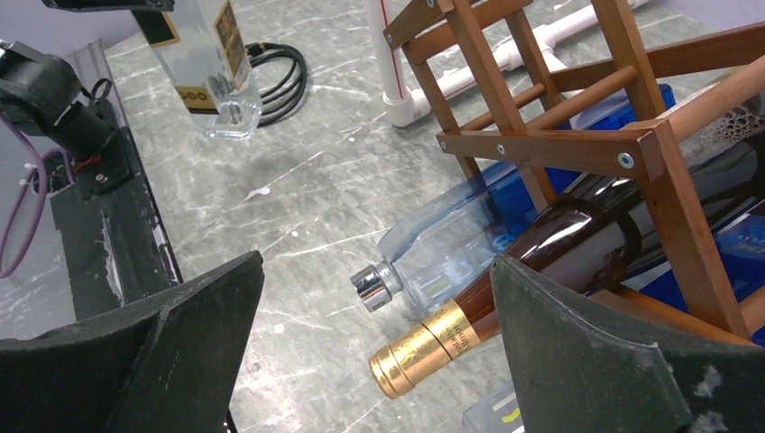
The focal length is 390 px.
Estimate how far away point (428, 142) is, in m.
0.475
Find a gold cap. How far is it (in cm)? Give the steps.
Location: (410, 358)
Opposite edges: (377, 381), (467, 321)
Span in the image = sqrt((467 - 377)**2 + (381 - 321)**2) = 108 px
Actual span ~ 6.0 cm
Depth = focal length * actual span / span in the image = 390 * 6.0 / 108 = 21.7 cm
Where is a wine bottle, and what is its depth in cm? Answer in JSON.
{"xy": [588, 244], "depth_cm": 22.0}
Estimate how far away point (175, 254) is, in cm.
46.0
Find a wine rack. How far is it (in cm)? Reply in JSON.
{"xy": [633, 152], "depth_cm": 16.1}
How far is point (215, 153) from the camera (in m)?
0.532
